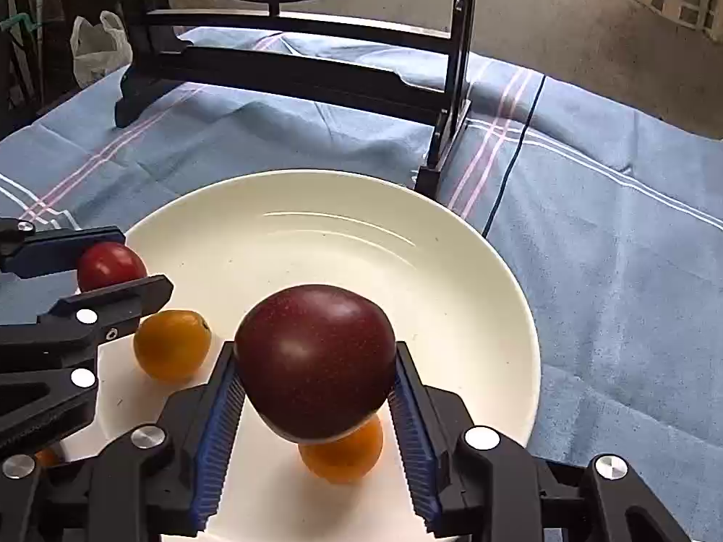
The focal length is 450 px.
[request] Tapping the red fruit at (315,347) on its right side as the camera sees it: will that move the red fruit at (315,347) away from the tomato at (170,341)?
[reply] no
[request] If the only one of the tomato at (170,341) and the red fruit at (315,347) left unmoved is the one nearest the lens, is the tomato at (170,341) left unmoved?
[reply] no
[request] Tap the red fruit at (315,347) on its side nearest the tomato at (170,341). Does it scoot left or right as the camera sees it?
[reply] right
